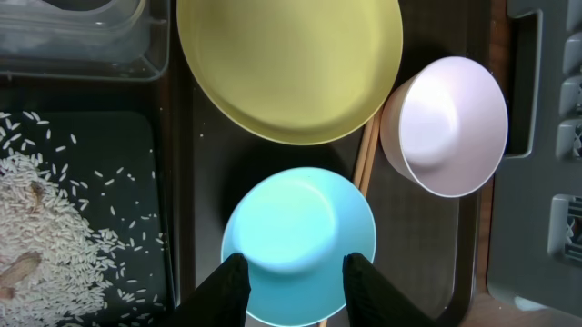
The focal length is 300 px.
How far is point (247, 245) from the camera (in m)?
0.246
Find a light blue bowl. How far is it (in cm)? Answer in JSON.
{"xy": [302, 221], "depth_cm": 25.9}
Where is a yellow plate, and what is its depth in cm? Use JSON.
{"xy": [294, 59], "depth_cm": 24.9}
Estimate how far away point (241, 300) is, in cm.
9.0
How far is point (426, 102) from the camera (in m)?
0.286
